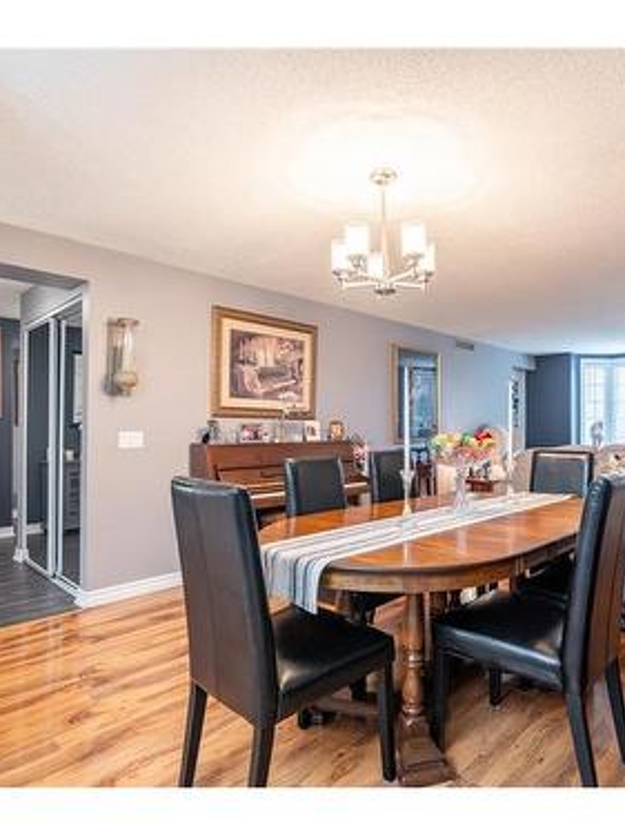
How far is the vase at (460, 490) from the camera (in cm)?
262.1
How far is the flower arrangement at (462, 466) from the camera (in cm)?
242.9
